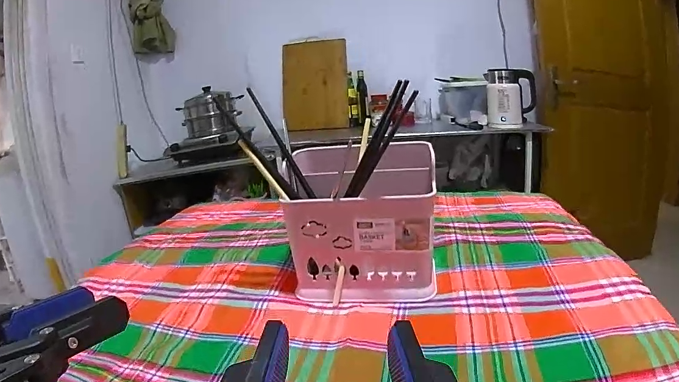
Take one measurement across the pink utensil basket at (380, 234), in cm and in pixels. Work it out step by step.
Physical span ≈ 14.0 cm
Edges: (286, 227), (433, 220)
Span in the image = √((433 − 286)² + (227 − 220)²) = 147 px
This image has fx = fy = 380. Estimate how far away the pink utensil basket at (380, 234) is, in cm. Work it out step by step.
Distance from the camera = focal length × physical span / span in the image = 380 × 14.0 / 147 = 36.2 cm
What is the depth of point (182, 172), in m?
1.40
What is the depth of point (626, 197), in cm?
148.7
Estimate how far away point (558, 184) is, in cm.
147.2
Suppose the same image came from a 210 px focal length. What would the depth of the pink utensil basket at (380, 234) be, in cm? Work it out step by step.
Distance from the camera = focal length × physical span / span in the image = 210 × 14.0 / 147 = 20.0 cm
